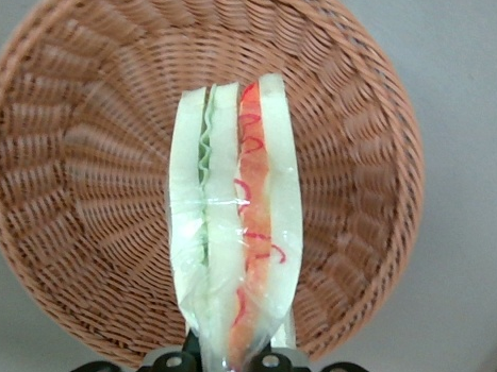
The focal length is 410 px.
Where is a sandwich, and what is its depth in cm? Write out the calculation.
Pixel: (234, 244)
Edge pixels: (172, 261), (302, 258)
Span in the image = sqrt((302 - 172)^2 + (261 - 258)^2) = 130 px
True span ≈ 4.6 cm
Distance from the camera = focal length * true span / span in the image = 410 * 4.6 / 130 = 14.5 cm
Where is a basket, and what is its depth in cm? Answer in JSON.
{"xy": [62, 149], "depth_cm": 31.0}
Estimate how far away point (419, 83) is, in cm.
29.1
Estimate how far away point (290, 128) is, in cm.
16.0
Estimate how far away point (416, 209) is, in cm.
25.8
